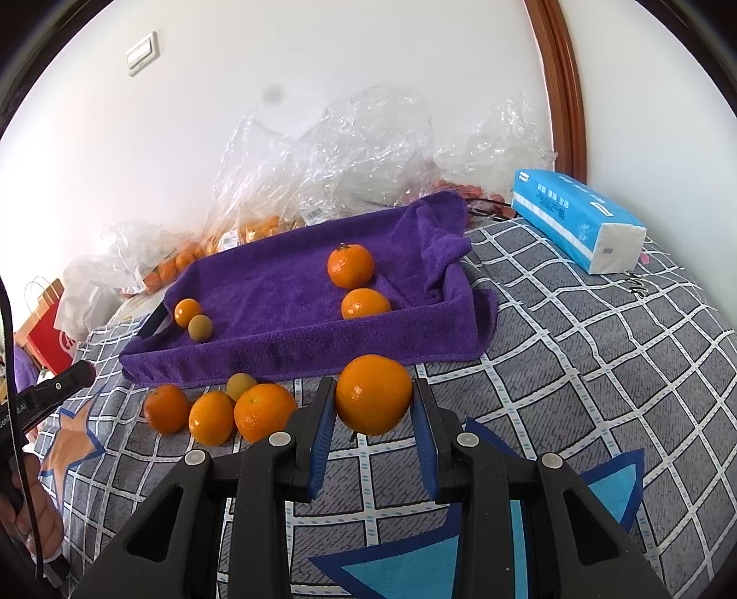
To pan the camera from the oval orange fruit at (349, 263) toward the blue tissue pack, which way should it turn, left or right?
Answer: right
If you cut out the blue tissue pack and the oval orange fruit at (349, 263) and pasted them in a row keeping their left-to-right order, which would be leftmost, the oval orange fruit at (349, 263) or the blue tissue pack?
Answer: the oval orange fruit
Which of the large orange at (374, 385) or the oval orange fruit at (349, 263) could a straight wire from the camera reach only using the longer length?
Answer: the oval orange fruit
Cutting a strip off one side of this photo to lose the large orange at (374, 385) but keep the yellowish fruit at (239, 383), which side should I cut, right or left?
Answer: right
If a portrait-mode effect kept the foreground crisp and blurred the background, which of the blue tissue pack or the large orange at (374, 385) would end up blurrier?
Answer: the blue tissue pack
